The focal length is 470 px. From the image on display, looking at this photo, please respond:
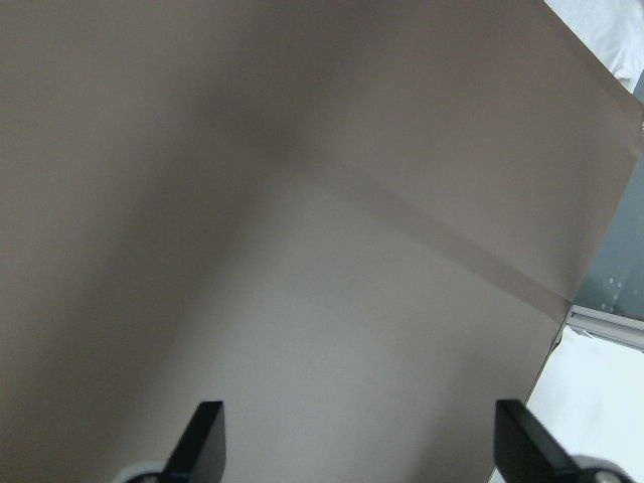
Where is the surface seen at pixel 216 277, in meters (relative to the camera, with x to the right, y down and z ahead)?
(-0.099, 0.035, 0.434)

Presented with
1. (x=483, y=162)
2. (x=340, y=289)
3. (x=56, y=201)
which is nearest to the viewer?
(x=56, y=201)

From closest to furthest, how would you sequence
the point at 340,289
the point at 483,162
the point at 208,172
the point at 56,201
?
the point at 56,201
the point at 208,172
the point at 340,289
the point at 483,162

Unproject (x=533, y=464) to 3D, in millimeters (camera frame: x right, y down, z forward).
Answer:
(52, 56, 116)

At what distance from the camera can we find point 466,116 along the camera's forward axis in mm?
553

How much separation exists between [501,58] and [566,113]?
12.8cm

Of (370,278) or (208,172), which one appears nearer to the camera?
(208,172)

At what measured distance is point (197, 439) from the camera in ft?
0.390

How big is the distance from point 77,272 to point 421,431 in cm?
39.6

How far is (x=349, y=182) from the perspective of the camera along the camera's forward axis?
48.9cm

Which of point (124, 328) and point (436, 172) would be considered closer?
point (124, 328)

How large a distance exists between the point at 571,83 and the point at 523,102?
0.310 feet

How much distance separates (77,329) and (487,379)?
457mm

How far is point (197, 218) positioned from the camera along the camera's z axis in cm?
42.5

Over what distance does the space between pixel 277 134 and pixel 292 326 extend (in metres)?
0.191

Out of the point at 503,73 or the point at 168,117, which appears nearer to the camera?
the point at 168,117

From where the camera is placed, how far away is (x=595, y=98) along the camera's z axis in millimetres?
647

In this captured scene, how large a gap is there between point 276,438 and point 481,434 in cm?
26.7

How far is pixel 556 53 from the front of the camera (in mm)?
615

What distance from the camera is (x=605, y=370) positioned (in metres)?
0.676

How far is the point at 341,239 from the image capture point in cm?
48.7

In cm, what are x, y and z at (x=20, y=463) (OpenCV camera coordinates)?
(-24.2, 17.9, 36.9)

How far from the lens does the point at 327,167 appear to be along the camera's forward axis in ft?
1.570
